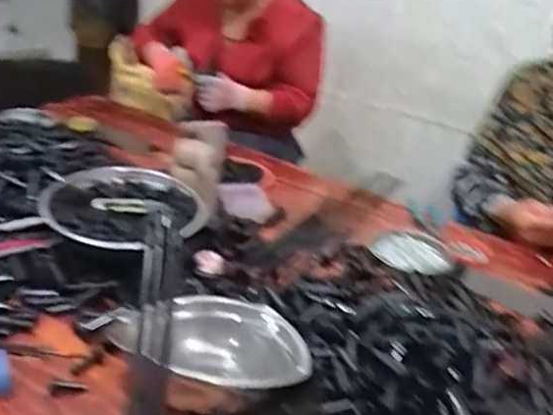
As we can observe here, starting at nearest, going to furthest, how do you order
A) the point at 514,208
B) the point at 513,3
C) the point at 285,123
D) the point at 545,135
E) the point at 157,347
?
the point at 157,347 → the point at 514,208 → the point at 545,135 → the point at 285,123 → the point at 513,3

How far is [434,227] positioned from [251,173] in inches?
15.40

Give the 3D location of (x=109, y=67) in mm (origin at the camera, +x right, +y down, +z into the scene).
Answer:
(-710, -598, 2546)

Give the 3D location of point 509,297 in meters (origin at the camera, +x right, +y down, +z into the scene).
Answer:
(0.361, 0.140, 0.930)

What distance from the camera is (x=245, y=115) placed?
62.39 inches

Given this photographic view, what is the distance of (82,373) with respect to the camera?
679 mm

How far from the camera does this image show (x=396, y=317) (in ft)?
2.466

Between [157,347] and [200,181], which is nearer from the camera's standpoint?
[157,347]

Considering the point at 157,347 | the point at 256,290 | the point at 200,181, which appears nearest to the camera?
the point at 157,347

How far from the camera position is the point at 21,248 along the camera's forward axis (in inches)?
32.24

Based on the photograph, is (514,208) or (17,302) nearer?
(17,302)

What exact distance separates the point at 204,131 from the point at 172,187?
12.0cm

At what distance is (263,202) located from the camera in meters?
1.145

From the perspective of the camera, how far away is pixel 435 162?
197.9cm

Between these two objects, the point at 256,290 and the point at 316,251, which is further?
the point at 316,251

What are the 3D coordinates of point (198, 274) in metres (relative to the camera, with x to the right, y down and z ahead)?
(-0.110, 0.095, 0.851)

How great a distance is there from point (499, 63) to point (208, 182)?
1490mm

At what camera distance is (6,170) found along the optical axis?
96.0 cm

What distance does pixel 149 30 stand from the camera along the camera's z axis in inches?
76.27

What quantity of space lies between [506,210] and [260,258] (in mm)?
511

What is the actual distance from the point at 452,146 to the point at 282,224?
1.078 metres

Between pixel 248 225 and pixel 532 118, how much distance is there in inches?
27.14

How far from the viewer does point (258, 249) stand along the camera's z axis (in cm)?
97.7
